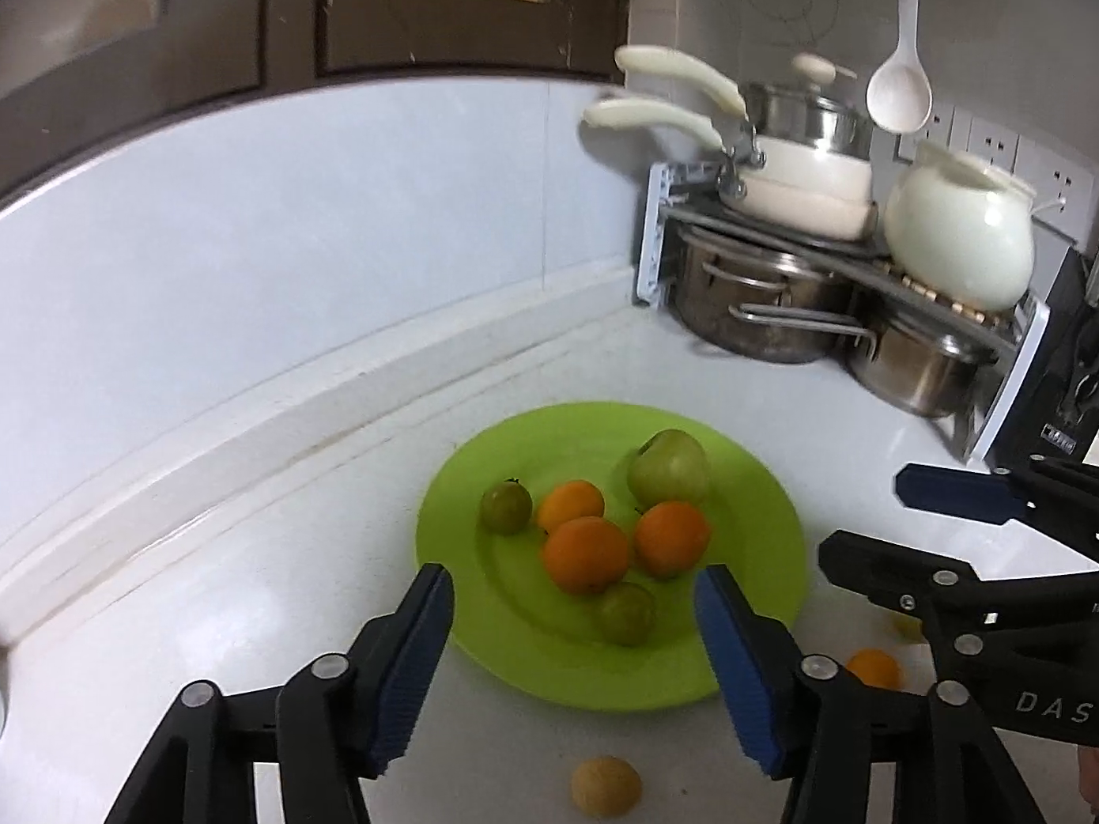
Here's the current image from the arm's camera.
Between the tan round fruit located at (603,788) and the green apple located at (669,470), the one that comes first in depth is the tan round fruit.
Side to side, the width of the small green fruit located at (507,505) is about 0.029 meters.
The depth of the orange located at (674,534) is 0.237 meters.
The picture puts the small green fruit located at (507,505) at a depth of 0.265 meters.
